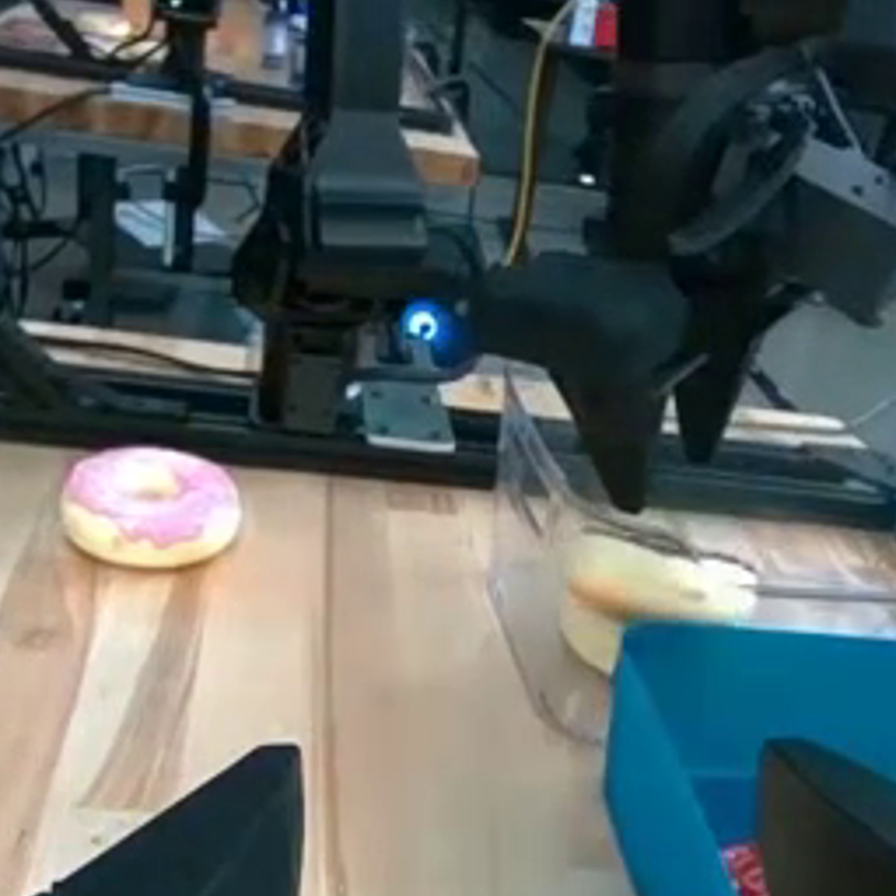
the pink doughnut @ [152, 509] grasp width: 3.2 in
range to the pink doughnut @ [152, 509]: 20.7 in
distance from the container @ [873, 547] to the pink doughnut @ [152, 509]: 16.5 in
